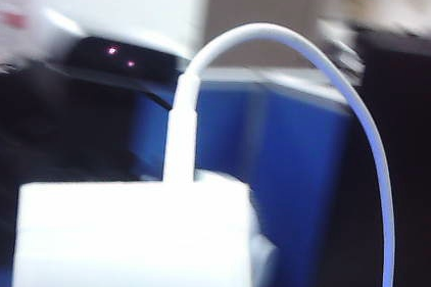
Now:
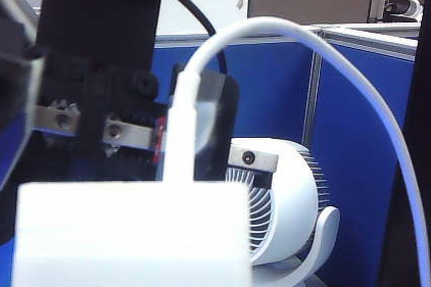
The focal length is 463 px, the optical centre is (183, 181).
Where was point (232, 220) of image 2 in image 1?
moved
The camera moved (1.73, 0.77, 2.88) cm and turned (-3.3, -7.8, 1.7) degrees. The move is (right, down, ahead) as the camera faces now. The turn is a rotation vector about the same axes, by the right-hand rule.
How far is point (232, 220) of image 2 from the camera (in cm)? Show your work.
In image 1: it moved, so can't triangulate
Estimated depth ≈ 9.4 cm
